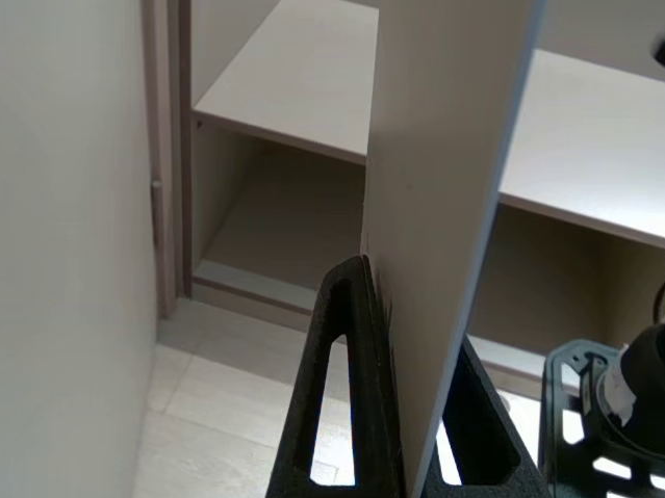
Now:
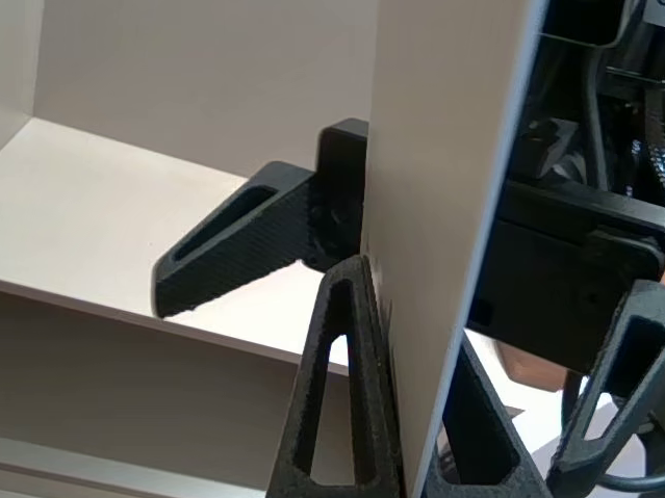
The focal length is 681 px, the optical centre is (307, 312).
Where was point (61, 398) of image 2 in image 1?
[315, 247]
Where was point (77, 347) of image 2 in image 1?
[327, 204]
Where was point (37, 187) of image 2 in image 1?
[298, 50]
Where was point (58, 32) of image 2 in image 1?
out of view
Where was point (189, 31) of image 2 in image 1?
out of view
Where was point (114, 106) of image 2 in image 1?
out of view
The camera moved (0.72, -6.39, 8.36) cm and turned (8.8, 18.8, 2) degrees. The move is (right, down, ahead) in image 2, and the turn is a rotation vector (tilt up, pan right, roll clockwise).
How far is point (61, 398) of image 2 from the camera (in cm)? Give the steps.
Match in image 1: (315, 247)
Lens distortion: small
Without the rotation = (315, 247) rotated by (-8.8, -18.8, -2) degrees = (83, 356)
Shift in y = 356 − 398 = -42 px
Pixels from centre = 356 − 312 = 44 px
Depth = (focal length × move down − pixels from centre × move ahead) ÷ shift = (681 × (-6.39) − 44 × 8.36) ÷ (-42) = (-4351.59 − 367.84) ÷ (-42) = -4719.43 ÷ (-42) = 112.4 cm
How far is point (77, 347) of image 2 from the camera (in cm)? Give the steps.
Match in image 1: (327, 204)
Lens distortion: small
Without the rotation = (327, 204) rotated by (-8.8, -18.8, -2) degrees = (96, 311)
Shift in y = 311 − 347 = -36 px
Pixels from centre = 311 − 312 = -1 px
Depth = (focal length × move down − pixels from centre × move ahead) ÷ shift = (681 × (-6.39) − (-1) × 8.36) ÷ (-36) = (-4351.59 − (-8.36)) ÷ (-36) = -4343.23 ÷ (-36) = 120.6 cm
